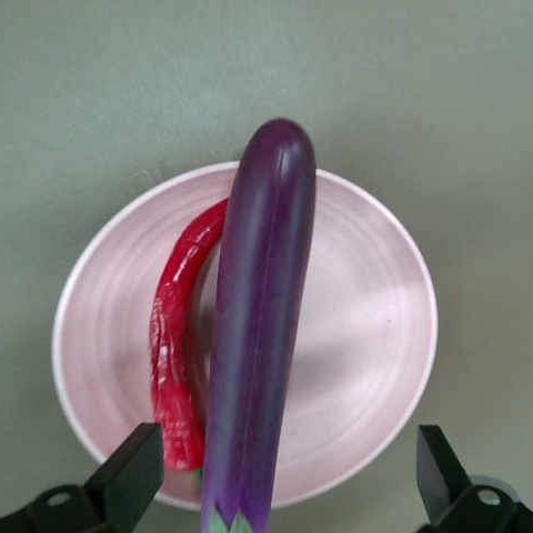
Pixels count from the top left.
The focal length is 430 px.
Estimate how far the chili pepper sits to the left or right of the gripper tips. Left 6.1 centimeters
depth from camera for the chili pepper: Approx. 21.7 centimeters
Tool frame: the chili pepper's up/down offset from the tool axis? Up 1.5 centimeters
